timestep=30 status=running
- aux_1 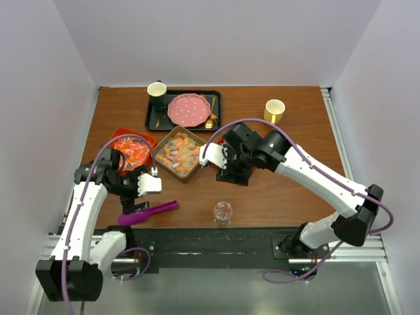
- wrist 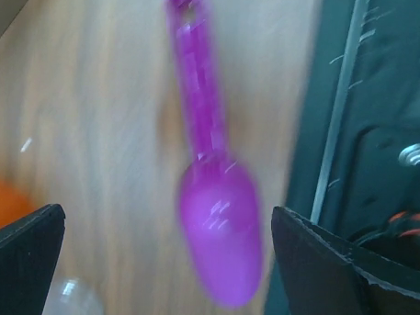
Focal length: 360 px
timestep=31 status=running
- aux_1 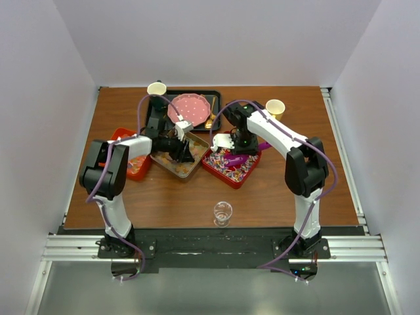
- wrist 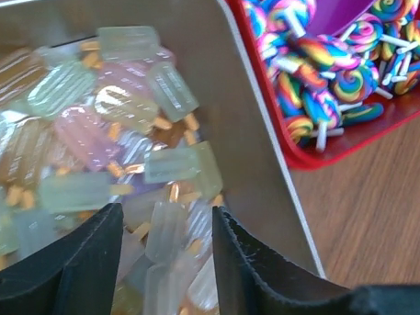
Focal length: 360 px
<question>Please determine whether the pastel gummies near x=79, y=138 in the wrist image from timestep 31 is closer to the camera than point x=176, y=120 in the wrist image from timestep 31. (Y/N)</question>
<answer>Y</answer>
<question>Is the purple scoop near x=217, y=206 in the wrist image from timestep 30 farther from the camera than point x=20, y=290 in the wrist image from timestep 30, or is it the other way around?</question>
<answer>The purple scoop near x=217, y=206 in the wrist image from timestep 30 is the farther one.</answer>
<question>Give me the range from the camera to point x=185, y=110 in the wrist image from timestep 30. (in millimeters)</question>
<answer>I'd estimate 251 mm.</answer>
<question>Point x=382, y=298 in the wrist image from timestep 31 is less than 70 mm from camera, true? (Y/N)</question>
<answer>Y</answer>
